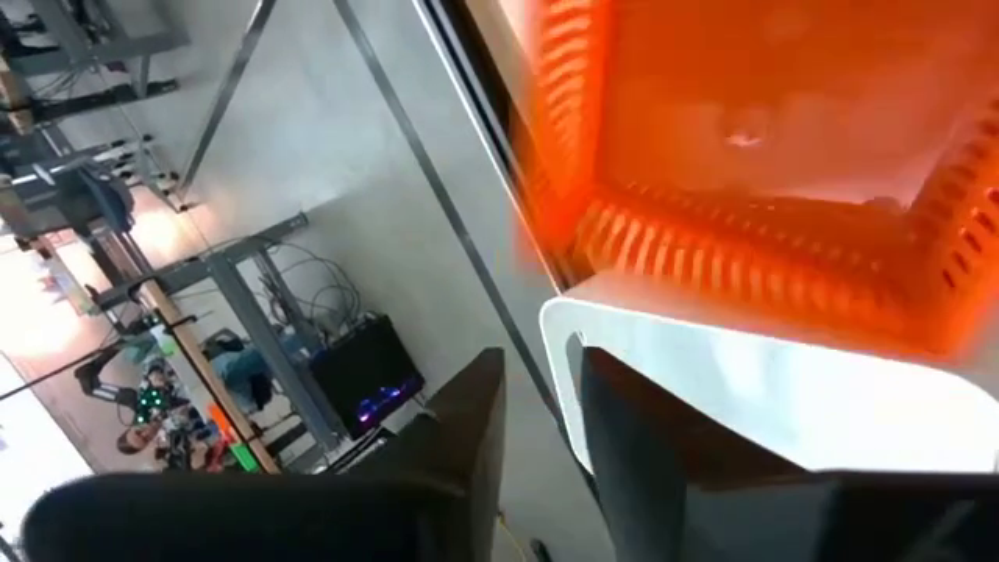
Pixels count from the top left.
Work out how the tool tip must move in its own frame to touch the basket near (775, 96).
right: 10.7 cm, up: 5.8 cm, forward: 13.6 cm

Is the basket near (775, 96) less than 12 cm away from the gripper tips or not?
no

